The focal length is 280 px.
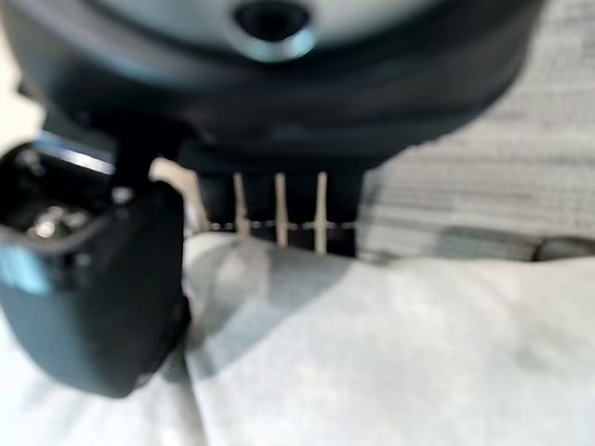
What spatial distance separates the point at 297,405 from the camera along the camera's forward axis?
0.102m

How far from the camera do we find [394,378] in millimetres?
101

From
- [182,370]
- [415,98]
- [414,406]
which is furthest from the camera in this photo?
[182,370]

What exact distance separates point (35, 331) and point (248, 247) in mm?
77

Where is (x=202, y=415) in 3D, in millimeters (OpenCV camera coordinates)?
(-36, 70, 107)

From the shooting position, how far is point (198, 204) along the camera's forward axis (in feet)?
0.423

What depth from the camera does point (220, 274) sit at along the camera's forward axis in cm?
12.7

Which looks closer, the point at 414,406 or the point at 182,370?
the point at 414,406

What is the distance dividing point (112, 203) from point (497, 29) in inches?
3.48

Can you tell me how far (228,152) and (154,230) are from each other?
3.6cm

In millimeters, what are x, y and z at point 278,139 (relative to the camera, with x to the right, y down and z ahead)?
(-4, -22, 65)

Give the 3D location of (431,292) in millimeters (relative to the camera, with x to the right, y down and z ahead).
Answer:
(58, 26, 121)

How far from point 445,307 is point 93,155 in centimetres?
12.9

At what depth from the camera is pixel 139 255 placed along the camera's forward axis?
8.4 cm

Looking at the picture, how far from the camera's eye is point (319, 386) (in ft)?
0.340

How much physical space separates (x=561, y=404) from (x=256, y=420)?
102mm

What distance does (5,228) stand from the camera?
63mm

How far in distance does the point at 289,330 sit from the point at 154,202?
0.238ft

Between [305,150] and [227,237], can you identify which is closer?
[305,150]

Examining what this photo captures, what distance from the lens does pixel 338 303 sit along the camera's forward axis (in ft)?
0.412

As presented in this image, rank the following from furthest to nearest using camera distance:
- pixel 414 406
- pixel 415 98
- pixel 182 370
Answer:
pixel 182 370, pixel 414 406, pixel 415 98

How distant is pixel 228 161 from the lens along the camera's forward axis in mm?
75

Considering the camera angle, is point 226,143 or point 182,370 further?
point 182,370
